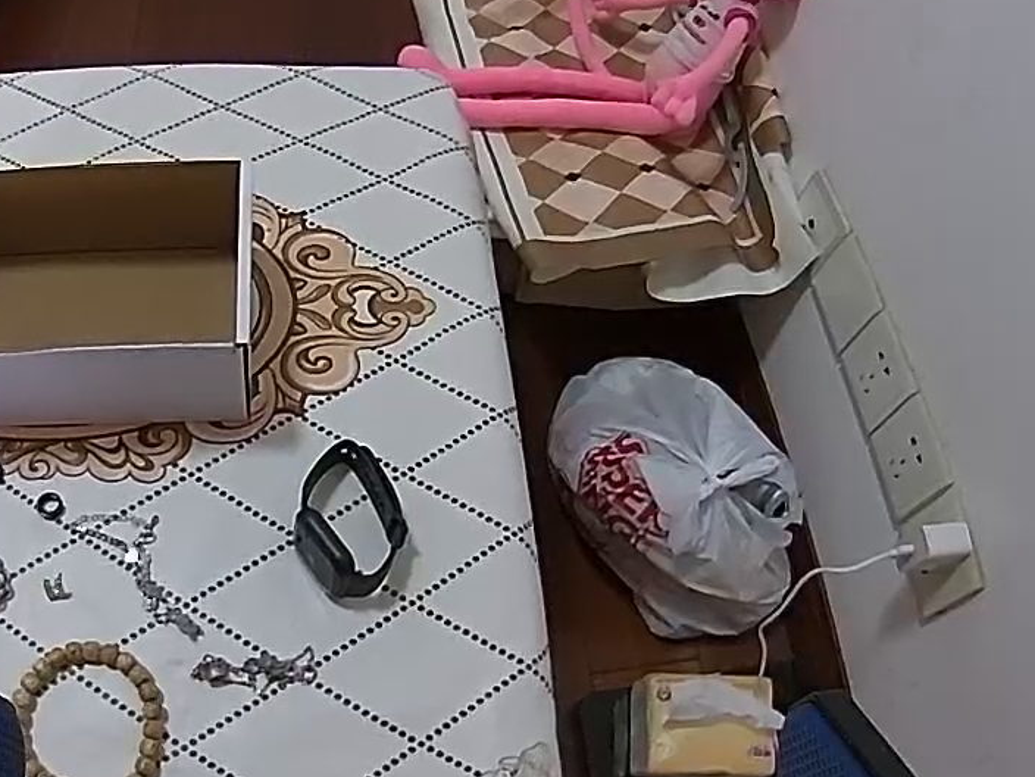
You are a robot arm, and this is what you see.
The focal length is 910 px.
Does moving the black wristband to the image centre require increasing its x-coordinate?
yes
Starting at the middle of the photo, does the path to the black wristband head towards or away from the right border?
away from
